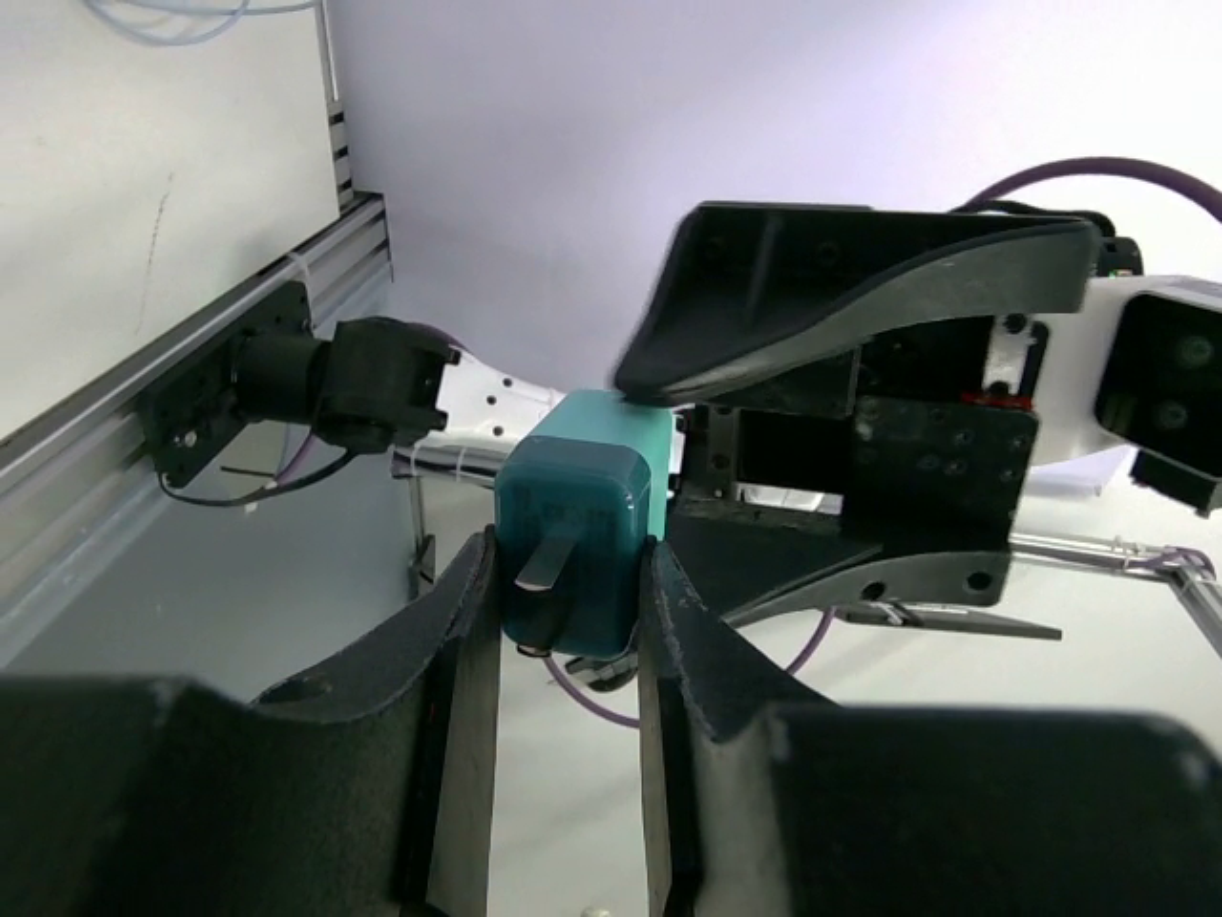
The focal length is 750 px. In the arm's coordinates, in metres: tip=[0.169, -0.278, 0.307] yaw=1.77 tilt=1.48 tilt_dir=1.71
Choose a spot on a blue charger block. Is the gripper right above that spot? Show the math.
Blue charger block: pixel (583, 482)
Where the gripper would land: left of the picture
Error right in the picture: about -0.001 m
Error up in the picture: about 0.027 m
Picture right, in the arm's axes = (cos(yaw), sin(yaw)) = (cos(1.77), sin(1.77)) = (-0.198, 0.980)
Picture up, in the arm's axes = (-sin(yaw), cos(yaw)) = (-0.980, -0.198)
Move = error right * picture right + error up * picture up = -0.001 * (-0.198, 0.980) + 0.027 * (-0.980, -0.198) = (-0.026, -0.006) m
Goal = tip + move = (0.169, -0.278) + (-0.026, -0.006) = (0.143, -0.284) m
Distance to move = sqrt((-0.026)^2 + (-0.006)^2) = 0.027 m
Lined up (within 0.02 m)? 0.027 >= 0.02, so no
